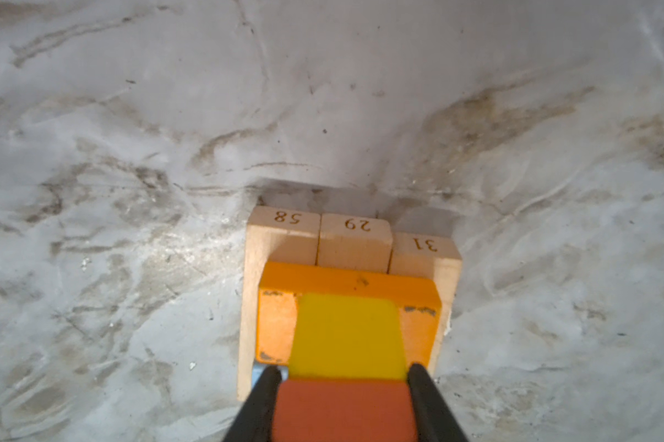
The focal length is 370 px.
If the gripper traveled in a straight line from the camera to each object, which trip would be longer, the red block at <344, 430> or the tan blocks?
the tan blocks
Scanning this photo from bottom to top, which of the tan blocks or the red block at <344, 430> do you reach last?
the tan blocks
